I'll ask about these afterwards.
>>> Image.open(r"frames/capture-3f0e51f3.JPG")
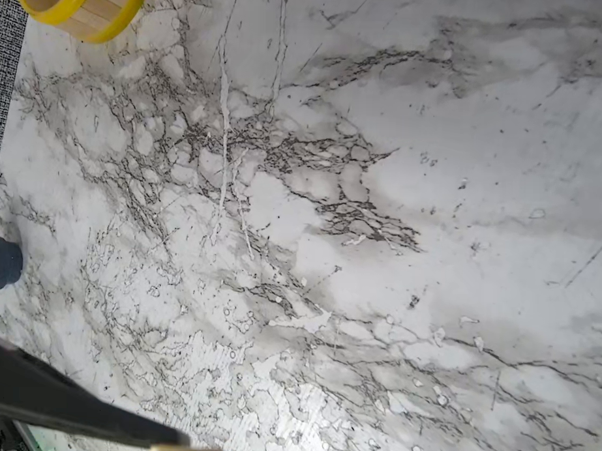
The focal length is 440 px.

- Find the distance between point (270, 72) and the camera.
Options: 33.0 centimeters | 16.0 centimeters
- 33.0 centimeters
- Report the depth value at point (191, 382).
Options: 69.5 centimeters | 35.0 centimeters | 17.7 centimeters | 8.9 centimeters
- 35.0 centimeters
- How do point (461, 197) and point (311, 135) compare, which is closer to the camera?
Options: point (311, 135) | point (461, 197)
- point (461, 197)
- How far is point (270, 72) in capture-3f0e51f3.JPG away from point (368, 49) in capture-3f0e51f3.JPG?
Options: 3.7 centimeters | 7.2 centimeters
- 7.2 centimeters
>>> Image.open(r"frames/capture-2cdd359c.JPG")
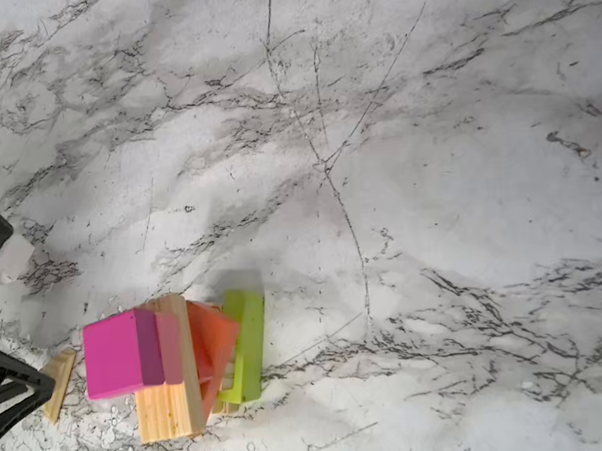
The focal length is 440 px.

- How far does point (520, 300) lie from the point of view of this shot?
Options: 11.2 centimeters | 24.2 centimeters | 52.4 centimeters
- 24.2 centimeters
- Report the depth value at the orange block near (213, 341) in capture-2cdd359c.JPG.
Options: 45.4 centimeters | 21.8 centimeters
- 21.8 centimeters
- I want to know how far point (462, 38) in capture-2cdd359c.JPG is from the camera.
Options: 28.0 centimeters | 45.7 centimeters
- 28.0 centimeters
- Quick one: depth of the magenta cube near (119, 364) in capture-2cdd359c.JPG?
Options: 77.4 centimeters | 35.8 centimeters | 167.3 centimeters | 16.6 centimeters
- 16.6 centimeters
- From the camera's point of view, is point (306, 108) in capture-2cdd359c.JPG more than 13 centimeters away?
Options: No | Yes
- Yes
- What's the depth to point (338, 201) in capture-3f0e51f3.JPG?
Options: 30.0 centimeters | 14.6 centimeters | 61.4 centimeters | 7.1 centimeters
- 30.0 centimeters
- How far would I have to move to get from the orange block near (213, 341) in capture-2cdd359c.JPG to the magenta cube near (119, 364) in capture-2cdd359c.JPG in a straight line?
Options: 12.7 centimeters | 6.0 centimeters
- 6.0 centimeters
